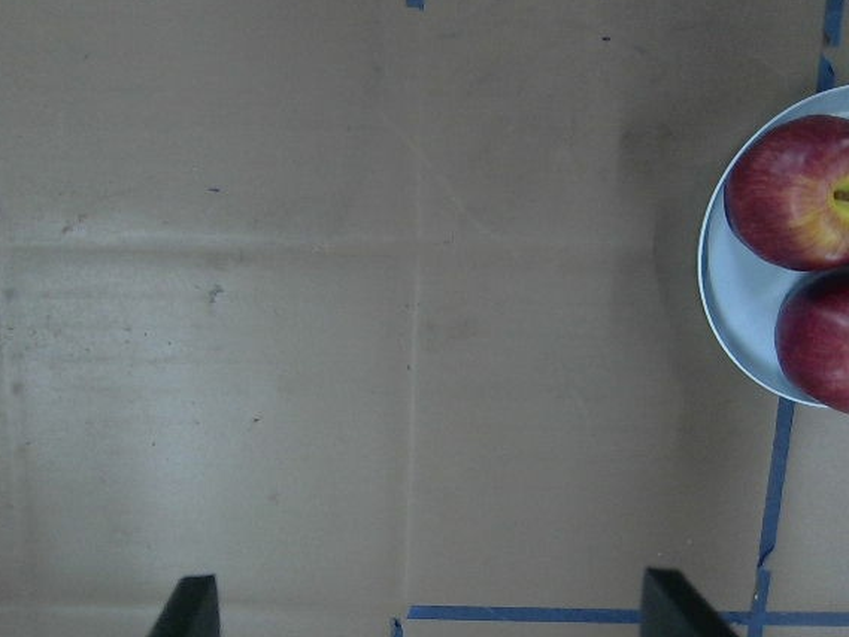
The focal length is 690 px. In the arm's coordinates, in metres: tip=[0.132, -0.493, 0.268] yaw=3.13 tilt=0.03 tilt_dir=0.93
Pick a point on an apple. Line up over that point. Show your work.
Apple: at (787, 185)
Where the gripper would land: (404, 382)
Gap right in the image ≈ 0.188 m
Gap up in the image ≈ 0.110 m
Image right, in the arm's axes = (cos(yaw), sin(yaw)) = (cos(3.13), sin(3.13)) = (-1.000, 0.012)
Image up, in the arm's axes = (-sin(yaw), cos(yaw)) = (-0.012, -1.000)
Move = gap right × image right + gap up × image up = 0.188 × (-1.000, 0.012) + 0.110 × (-0.012, -1.000) = (-0.189, -0.108) m
Goal = tip + move = (0.132, -0.493) + (-0.189, -0.108) = (-0.057, -0.601) m
Length of the move = √((-0.189)² + (-0.108)²) = 0.218 m
Lined up already (within 0.02 m)? 0.218 ≥ 0.02, so no
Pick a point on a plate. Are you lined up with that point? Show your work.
Plate: at (745, 290)
Where the gripper would land: (404, 382)
Gap right in the image ≈ 0.202 m
Gap up in the image ≈ 0.055 m
Image right, in the arm's axes = (cos(yaw), sin(yaw)) = (cos(3.13), sin(3.13)) = (-1.000, 0.012)
Image up, in the arm's axes = (-sin(yaw), cos(yaw)) = (-0.012, -1.000)
Move = gap right × image right + gap up × image up = 0.202 × (-1.000, 0.012) + 0.055 × (-0.012, -1.000) = (-0.203, -0.053) m
Goal = tip + move = (0.132, -0.493) + (-0.203, -0.053) = (-0.071, -0.546) m
Length of the move = √((-0.203)² + (-0.053)²) = 0.210 m
Lined up (within 0.02 m)? 0.210 ≥ 0.02, so no
